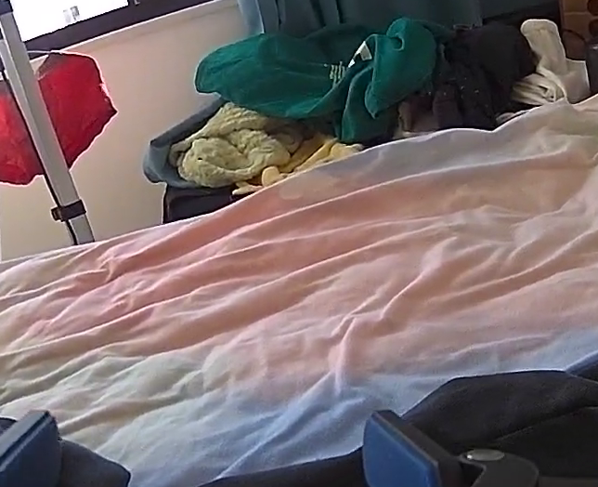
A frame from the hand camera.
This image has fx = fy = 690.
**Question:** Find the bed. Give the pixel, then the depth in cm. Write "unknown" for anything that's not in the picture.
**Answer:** (384, 278), 55.8cm

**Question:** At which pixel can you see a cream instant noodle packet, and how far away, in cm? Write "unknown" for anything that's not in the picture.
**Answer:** unknown

